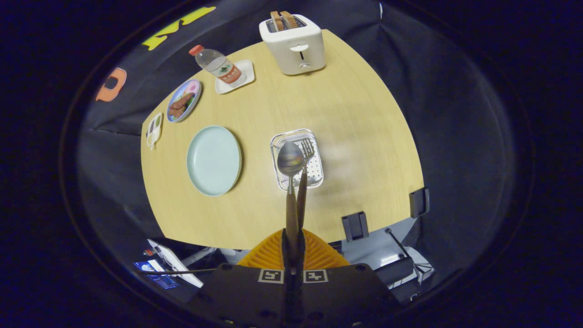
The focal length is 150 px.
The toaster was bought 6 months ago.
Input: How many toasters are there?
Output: There is one toaster.
Input: Tell me which of the surface at (181, 183) and the surface at (273, 121) sits nearer to the lens.
Output: the surface at (273, 121)
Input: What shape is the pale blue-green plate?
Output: Round
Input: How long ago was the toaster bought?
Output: 6 months ago
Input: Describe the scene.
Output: A fisheye view looks down on a light wooden table surrounded by dark fabric. On it are a white toaster with bread, a bottle on a small white dish, plates and a metal tray. A spoon and a fork reach out over the tray from the gripper at the bottom.
Input: How far back from the lens is the wooden table located at (355, 119) (centimetres)?
Output: 30.7 cm
